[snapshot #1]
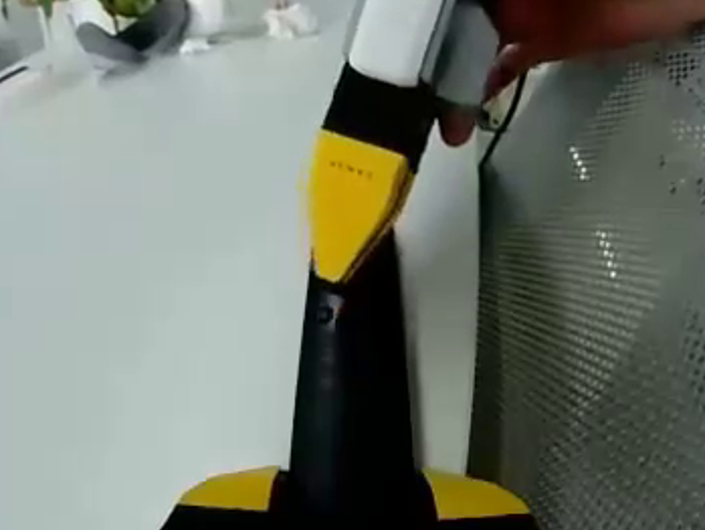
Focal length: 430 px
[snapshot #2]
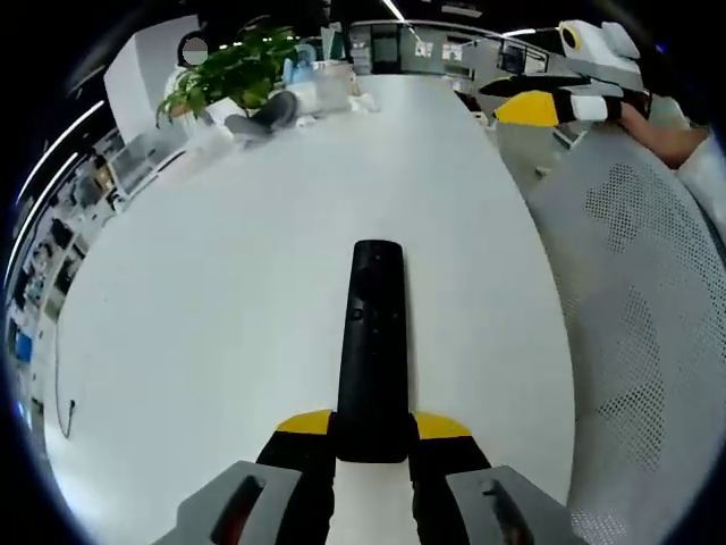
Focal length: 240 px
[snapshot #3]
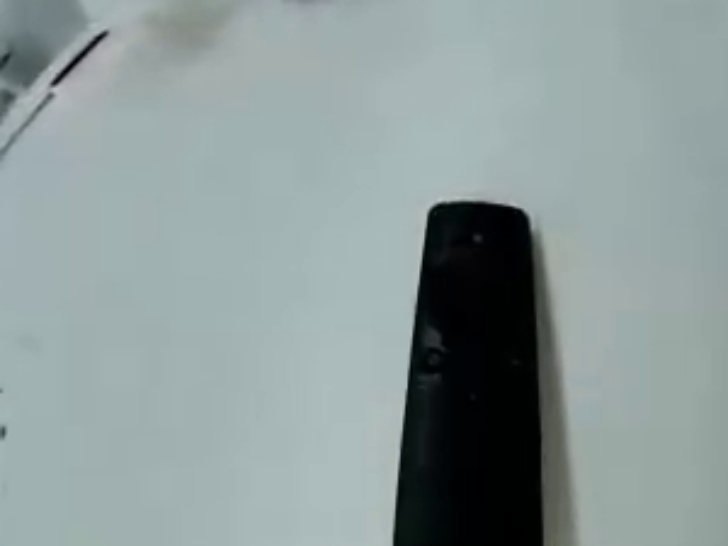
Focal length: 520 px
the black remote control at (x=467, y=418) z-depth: 116 mm
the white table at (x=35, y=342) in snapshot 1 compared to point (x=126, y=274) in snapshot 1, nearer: the white table at (x=35, y=342) in snapshot 1
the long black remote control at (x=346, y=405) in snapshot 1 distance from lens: 123 mm
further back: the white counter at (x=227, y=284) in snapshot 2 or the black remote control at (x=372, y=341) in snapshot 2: the white counter
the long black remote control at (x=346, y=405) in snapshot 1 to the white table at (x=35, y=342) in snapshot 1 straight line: 151 mm
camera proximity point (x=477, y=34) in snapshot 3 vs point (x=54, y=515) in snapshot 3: point (x=54, y=515) in snapshot 3
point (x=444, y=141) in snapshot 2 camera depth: 312 mm
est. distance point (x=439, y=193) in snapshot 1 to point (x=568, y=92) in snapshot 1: 93 mm
